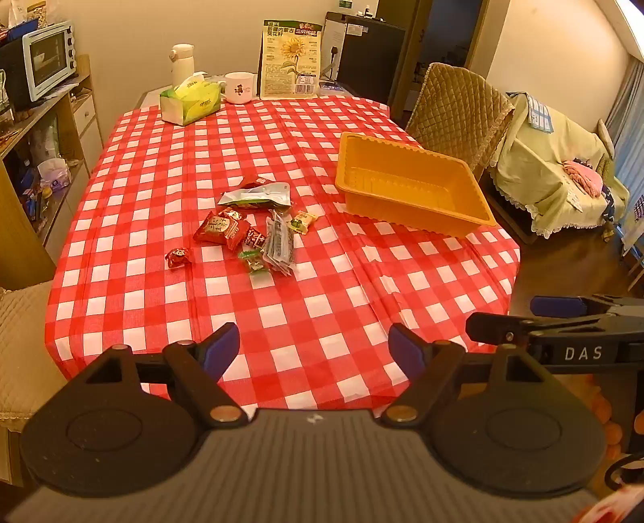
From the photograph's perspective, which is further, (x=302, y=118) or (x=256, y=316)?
(x=302, y=118)

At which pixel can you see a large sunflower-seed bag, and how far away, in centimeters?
[291,60], 77.9 centimeters

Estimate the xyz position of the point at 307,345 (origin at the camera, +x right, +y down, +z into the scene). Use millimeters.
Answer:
(-7, 100, 321)

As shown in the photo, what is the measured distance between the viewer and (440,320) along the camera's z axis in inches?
14.35

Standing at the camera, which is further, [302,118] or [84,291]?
[302,118]

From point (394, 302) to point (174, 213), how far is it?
34.5cm

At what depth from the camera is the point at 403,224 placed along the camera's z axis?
19.00 inches

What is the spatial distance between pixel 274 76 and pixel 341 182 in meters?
0.578

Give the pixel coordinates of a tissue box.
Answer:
(189, 101)

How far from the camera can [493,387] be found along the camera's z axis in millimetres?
63

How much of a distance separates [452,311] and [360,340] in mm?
146

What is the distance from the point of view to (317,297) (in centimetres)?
36.7

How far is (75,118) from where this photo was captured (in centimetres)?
90.7

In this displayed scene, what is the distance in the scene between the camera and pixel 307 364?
306mm

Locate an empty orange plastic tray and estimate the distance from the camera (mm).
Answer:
(411,189), 567 mm

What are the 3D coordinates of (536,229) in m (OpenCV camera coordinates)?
(1.530, -0.176, 1.645)

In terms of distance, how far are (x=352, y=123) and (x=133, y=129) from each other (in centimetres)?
58.6

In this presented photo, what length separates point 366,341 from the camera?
0.334 metres

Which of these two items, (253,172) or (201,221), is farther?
(253,172)

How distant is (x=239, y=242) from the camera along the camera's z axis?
40.9 cm

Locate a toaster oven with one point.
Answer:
(44, 56)
